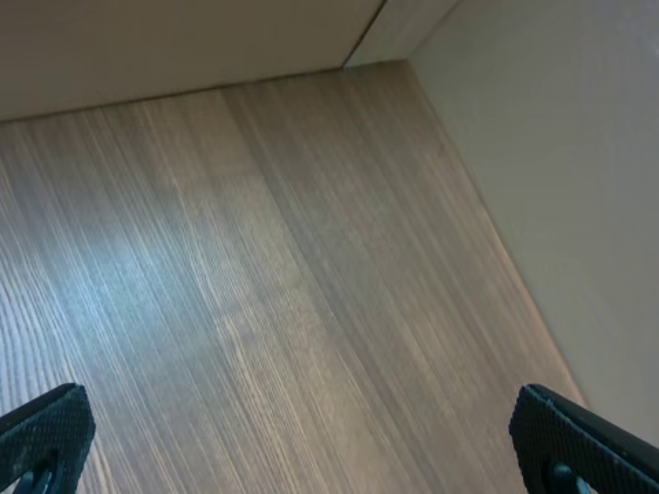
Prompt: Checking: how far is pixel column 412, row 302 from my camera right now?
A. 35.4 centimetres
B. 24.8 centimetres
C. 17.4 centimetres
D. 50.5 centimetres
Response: D.

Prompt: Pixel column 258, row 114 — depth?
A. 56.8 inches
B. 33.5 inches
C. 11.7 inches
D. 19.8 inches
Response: D.

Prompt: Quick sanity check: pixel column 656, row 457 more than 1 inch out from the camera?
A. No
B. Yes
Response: B.

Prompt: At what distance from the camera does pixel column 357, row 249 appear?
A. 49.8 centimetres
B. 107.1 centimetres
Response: A.

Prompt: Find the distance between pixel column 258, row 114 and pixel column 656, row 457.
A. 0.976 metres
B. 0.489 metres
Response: B.

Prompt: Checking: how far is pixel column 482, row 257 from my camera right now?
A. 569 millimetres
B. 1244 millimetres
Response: A.

